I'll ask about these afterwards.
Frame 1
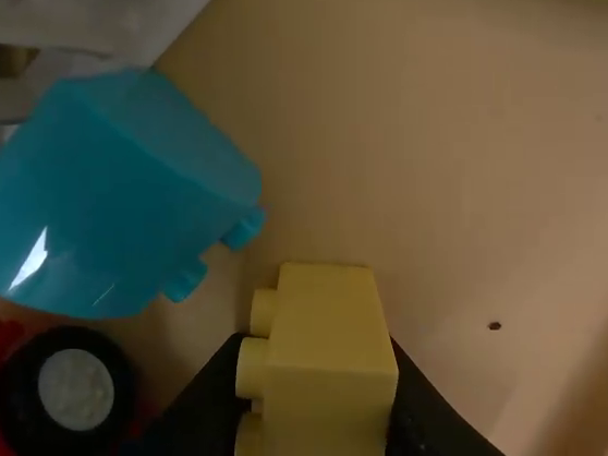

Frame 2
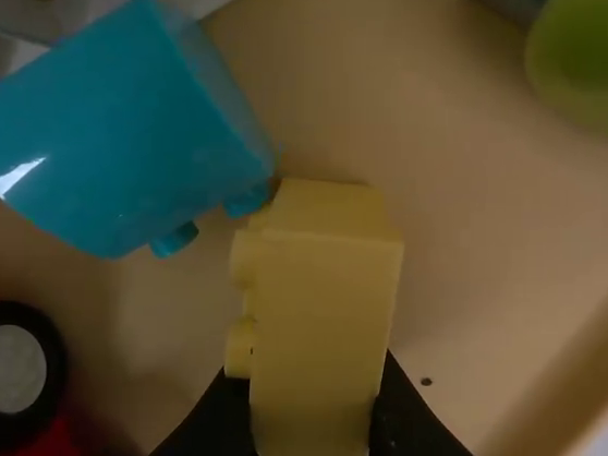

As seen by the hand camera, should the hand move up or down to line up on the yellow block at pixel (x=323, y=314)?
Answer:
Up
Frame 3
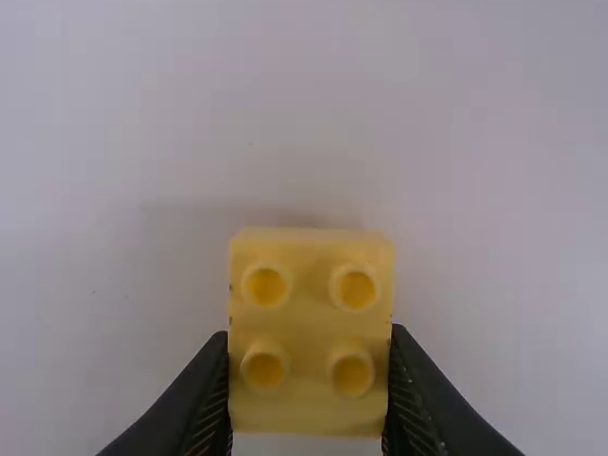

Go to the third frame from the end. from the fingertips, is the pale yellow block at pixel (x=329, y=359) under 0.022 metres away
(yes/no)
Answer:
No
